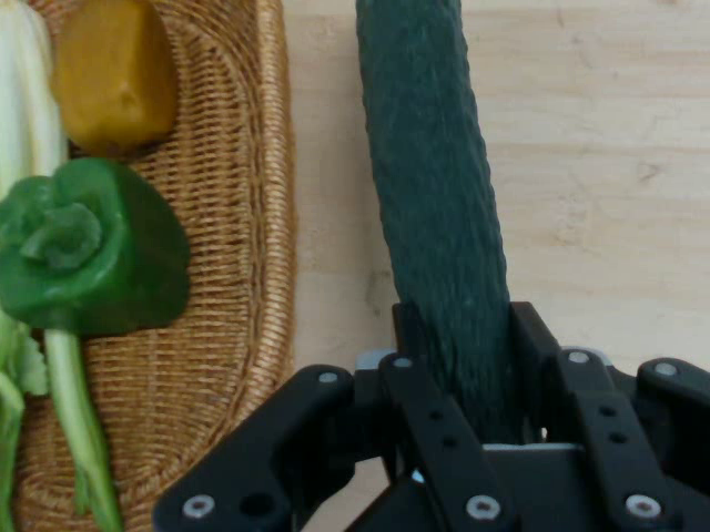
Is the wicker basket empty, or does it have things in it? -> The wicker basket has things in it.
260 millimeters — is the long dark green cucumber near x=433, y=188 closer than that to the camera? True or false? -> True
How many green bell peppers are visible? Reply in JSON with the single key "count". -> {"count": 1}
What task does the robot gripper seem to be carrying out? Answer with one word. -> Grasping
